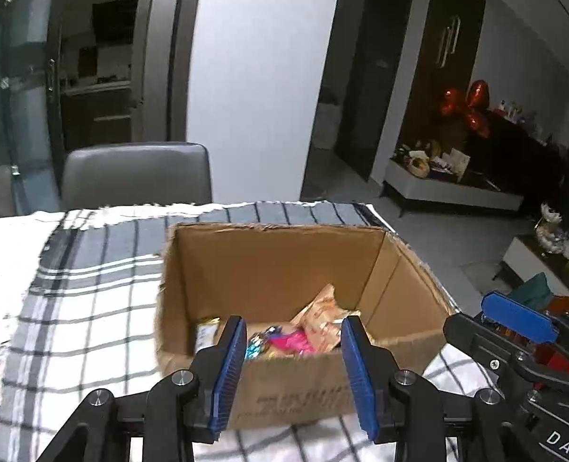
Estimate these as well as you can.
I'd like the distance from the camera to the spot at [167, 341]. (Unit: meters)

It's roughly 0.180 m from the lens.

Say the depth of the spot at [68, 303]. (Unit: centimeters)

The spot at [68, 303] sits about 33.1 cm away.

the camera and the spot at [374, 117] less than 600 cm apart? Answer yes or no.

Yes

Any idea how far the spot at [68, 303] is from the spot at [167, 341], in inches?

Roughly 11.0 in in a straight line.

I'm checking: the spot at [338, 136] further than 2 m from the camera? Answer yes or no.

Yes

